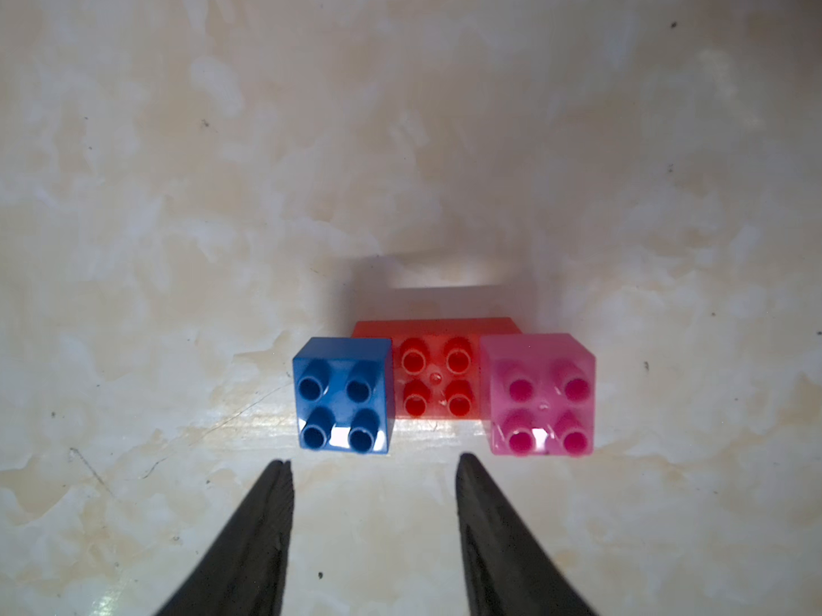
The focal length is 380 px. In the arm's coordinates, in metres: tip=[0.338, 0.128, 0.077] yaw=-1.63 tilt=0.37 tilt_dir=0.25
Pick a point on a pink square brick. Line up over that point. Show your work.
Pink square brick: at (539, 369)
Where the gripper would land: (387, 417)
Error right in the image ≈ 0.048 m
Error up in the image ≈ 0.017 m
Image right, in the arm's axes = (cos(yaw), sin(yaw)) = (cos(-1.63), sin(-1.63)) = (-0.059, -0.998)
Image up, in the arm's axes = (-sin(yaw), cos(yaw)) = (0.998, -0.059)
Move = error right × image right + error up × image up = 0.048 × (-0.059, -0.998) + 0.017 × (0.998, -0.059) = (0.014, -0.049) m
New position = tip + move = (0.338, 0.128) + (0.014, -0.049) = (0.352, 0.079) m
Length of the move = √(0.014² + (-0.049)²) = 0.051 m
Lined up before moving (within 0.02 m)? 0.051 ≥ 0.02, so no
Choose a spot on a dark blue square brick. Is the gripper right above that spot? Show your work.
Dark blue square brick: at (342, 369)
Where the gripper would land: (387, 417)
Error right in the image ≈ -0.015 m
Error up in the image ≈ 0.014 m
Image right, in the arm's axes = (cos(yaw), sin(yaw)) = (cos(-1.63), sin(-1.63)) = (-0.059, -0.998)
Image up, in the arm's axes = (-sin(yaw), cos(yaw)) = (0.998, -0.059)
Move = error right × image right + error up × image up = -0.015 × (-0.059, -0.998) + 0.014 × (0.998, -0.059) = (0.015, 0.014) m
New position = tip + move = (0.338, 0.128) + (0.015, 0.014) = (0.353, 0.142) m
Length of the move = √(0.015² + 0.014²) = 0.021 m
Lined up (within 0.02 m)? 0.021 ≥ 0.02, so no
